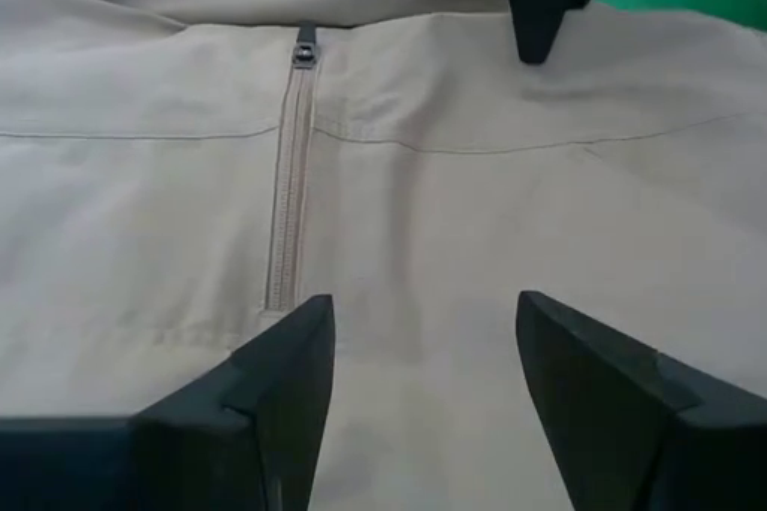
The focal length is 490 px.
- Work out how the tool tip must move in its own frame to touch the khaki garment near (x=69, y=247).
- Left 15.3 cm, down 2.4 cm, forward 11.1 cm.
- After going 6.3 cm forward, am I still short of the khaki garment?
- Yes.
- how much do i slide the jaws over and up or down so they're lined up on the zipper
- Left 5.3 cm, up 3.8 cm.
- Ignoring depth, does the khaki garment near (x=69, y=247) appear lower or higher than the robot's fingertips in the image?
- Higher.
